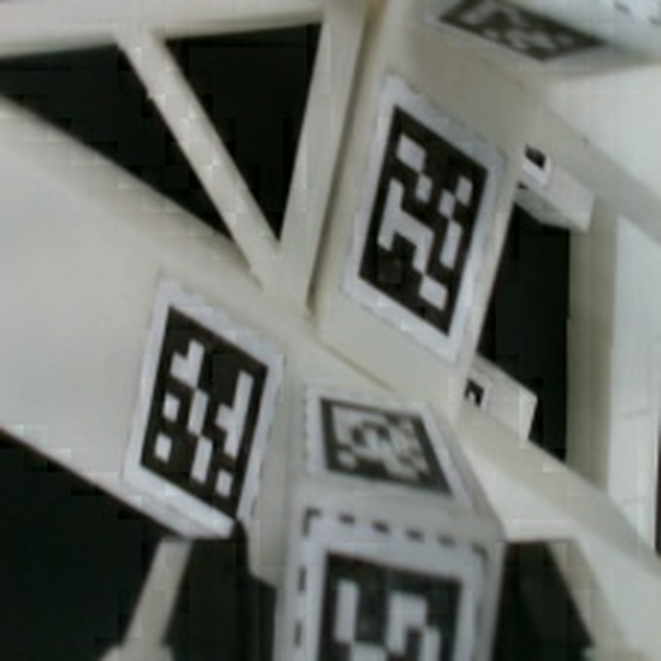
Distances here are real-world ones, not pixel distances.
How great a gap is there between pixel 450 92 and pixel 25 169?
8.0 cm

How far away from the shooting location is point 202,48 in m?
0.176

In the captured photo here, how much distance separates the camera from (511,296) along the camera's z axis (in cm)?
20.0

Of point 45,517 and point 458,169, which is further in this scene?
point 45,517

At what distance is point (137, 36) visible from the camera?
9.0 centimetres

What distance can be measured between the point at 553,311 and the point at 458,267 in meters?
0.130

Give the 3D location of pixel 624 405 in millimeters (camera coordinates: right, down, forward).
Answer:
(112, 18, 182)

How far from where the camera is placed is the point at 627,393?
0.595ft

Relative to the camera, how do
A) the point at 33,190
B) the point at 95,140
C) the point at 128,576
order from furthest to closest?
the point at 128,576 > the point at 95,140 > the point at 33,190

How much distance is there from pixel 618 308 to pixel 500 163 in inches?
4.51

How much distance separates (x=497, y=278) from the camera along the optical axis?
198 millimetres

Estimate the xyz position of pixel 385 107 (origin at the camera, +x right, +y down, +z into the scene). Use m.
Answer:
(0.009, -0.023, 0.088)

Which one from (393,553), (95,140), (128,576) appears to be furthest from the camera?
(128,576)

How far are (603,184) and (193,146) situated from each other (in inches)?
3.26

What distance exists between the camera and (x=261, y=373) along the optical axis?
9.3 centimetres

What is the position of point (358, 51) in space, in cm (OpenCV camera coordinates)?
(0.5, -3.1, 9.3)

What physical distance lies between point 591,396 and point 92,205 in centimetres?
18.5

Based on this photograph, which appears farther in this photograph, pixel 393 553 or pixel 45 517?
pixel 45 517

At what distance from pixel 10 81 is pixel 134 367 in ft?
0.414

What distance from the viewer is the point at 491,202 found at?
3.61 inches

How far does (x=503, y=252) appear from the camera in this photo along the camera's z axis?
0.647 ft

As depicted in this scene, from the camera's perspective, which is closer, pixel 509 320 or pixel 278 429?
pixel 278 429

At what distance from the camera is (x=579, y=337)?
196mm
